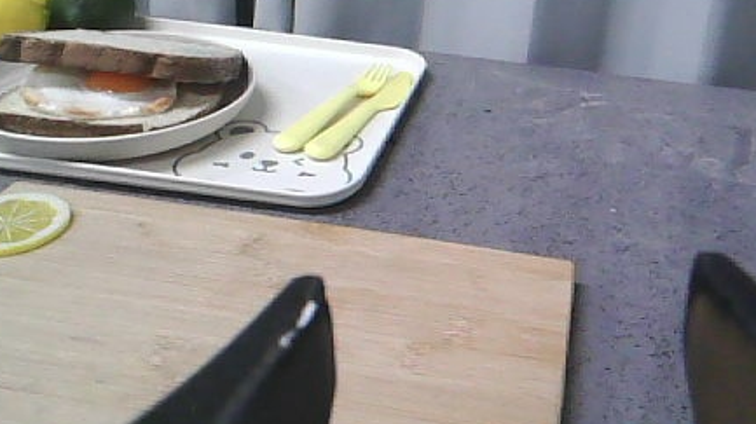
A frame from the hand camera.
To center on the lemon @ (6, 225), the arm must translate left.
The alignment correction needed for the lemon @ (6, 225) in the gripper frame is 10.4 inches left and 6.1 inches down.
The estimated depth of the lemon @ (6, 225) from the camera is 17.9 inches.
